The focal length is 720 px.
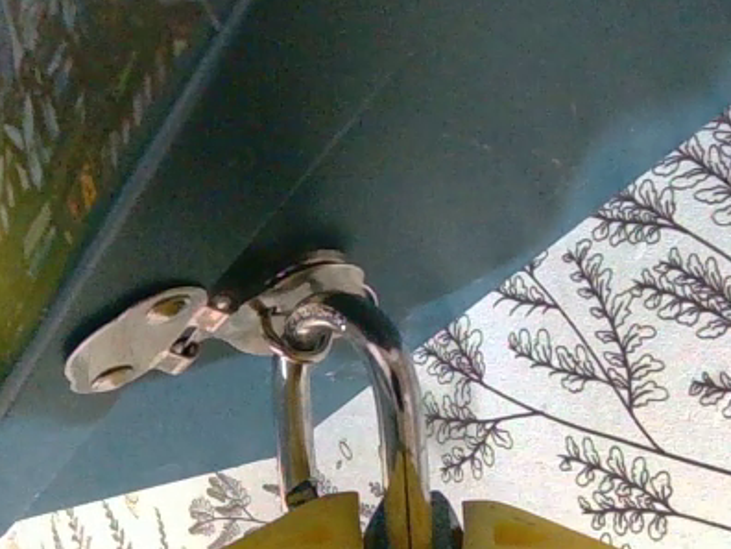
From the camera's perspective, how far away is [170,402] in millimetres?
104

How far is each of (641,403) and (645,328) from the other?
1.1 cm

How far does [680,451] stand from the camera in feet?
0.33

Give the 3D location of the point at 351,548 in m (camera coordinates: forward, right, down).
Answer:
(0.077, -0.001, 0.029)

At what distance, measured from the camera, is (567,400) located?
0.11 meters

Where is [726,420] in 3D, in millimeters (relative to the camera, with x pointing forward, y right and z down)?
(95, 49, 20)

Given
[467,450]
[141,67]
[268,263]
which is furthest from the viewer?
[467,450]

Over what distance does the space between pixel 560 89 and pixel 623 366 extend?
5.2cm

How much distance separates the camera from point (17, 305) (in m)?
0.08

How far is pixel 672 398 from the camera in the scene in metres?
0.10

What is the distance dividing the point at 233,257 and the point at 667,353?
0.209 feet

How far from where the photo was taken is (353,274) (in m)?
0.08

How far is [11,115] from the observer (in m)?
0.08

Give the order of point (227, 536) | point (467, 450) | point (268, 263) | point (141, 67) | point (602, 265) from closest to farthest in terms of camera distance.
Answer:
1. point (141, 67)
2. point (268, 263)
3. point (602, 265)
4. point (467, 450)
5. point (227, 536)

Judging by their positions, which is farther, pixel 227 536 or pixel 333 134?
pixel 227 536

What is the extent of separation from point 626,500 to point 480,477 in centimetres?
2.8

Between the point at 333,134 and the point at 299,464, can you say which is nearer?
the point at 333,134

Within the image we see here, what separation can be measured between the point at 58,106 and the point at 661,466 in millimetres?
90

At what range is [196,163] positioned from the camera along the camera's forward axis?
5.9cm

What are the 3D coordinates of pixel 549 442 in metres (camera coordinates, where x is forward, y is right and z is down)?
(0.116, 0.030, 0.027)

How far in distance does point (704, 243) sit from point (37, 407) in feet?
0.28

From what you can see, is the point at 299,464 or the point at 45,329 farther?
the point at 299,464

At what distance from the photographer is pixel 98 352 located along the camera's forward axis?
75 millimetres
